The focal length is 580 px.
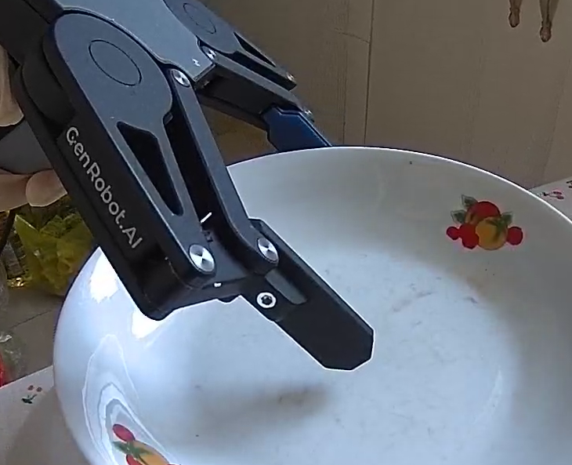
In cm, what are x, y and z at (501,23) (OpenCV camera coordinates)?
(30.5, -32.3, 79.0)

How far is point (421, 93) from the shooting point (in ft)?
3.308

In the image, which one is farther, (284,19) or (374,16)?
(284,19)

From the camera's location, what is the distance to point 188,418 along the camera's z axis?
0.151 meters

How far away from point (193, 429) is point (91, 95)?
8.9cm

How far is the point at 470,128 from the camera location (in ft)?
3.020

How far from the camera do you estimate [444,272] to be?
0.194 m

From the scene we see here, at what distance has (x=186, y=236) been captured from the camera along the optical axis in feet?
0.422

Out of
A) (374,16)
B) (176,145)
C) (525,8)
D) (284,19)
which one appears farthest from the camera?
(284,19)

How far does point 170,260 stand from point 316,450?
0.206ft

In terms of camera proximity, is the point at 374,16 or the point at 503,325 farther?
the point at 374,16

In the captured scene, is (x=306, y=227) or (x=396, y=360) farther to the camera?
(x=306, y=227)

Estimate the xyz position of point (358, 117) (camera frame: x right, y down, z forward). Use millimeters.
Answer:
(148, -247, 1220)

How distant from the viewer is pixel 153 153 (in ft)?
0.451

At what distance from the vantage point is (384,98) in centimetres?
111.2

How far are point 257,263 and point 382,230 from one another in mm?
76

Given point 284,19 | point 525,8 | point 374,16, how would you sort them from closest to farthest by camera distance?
point 525,8, point 374,16, point 284,19

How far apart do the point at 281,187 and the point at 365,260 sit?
0.135 feet

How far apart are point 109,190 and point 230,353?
0.224 ft

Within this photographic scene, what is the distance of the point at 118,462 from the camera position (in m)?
0.112

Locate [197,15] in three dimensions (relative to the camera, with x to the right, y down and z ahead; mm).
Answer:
(-37, -90, 226)

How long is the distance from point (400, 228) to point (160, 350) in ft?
0.314

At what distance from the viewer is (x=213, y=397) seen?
6.26 inches
